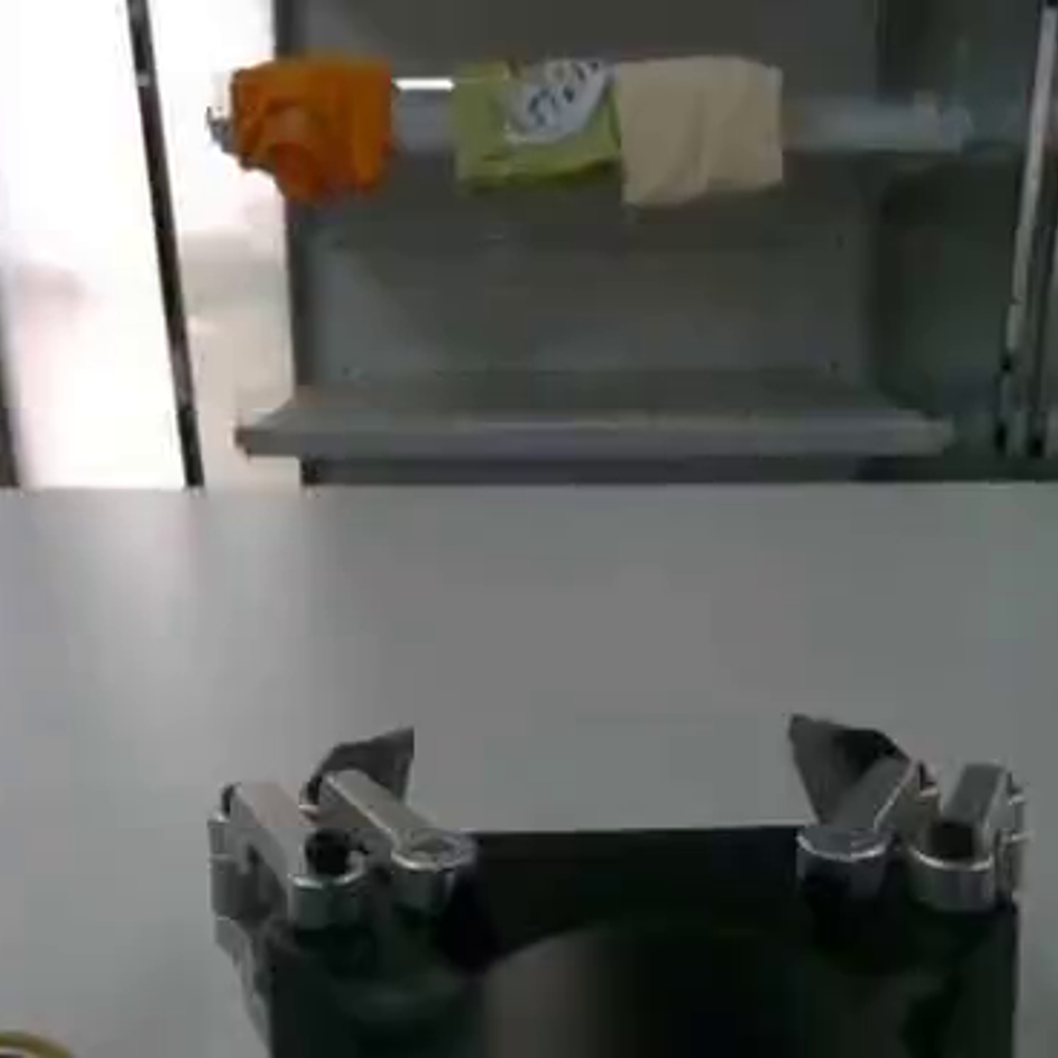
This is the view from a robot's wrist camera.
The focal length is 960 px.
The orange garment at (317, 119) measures 0.184 metres across.
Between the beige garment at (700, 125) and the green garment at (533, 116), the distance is 0.192 metres.
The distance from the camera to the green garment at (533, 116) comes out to 1.089 metres.
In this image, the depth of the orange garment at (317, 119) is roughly 1.080 metres.
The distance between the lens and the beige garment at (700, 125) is 1.090 metres.
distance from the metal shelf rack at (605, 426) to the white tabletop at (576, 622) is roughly 0.784 metres
